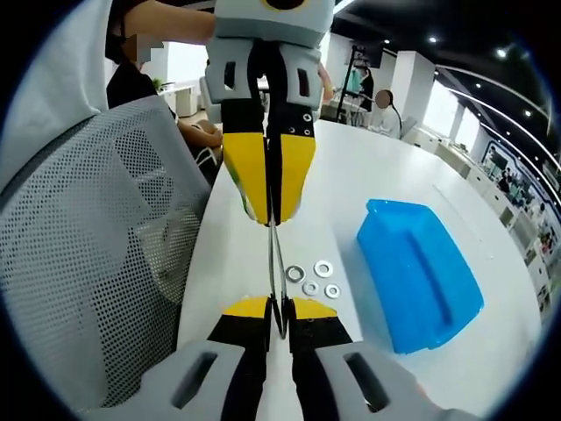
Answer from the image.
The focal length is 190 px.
What depth does the camera see the container @ (420, 273) at?
Options: 116 cm | 18 cm | 62 cm | 33 cm
Answer:
18 cm
Out of the spot at pixel (203, 117) and the counter @ (368, 176), which is closer in?
Options: the counter @ (368, 176) | the spot at pixel (203, 117)
Answer:
the counter @ (368, 176)
Camera distance of the spot at pixel (243, 258)?
Options: 8 cm | 18 cm
Answer:
18 cm
